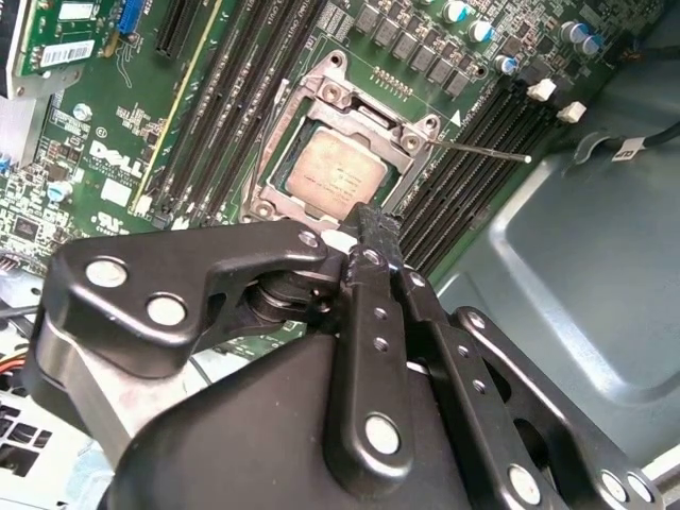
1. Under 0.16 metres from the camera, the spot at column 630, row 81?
no
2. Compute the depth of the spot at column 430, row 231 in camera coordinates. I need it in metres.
Somewhere near 0.241 metres.
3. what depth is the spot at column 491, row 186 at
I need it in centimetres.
The depth is 22.6 centimetres.
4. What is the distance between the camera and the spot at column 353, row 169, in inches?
It's about 8.4 inches away.
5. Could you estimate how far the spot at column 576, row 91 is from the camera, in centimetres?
Estimated at 20.6 centimetres.
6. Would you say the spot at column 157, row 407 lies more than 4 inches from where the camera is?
no
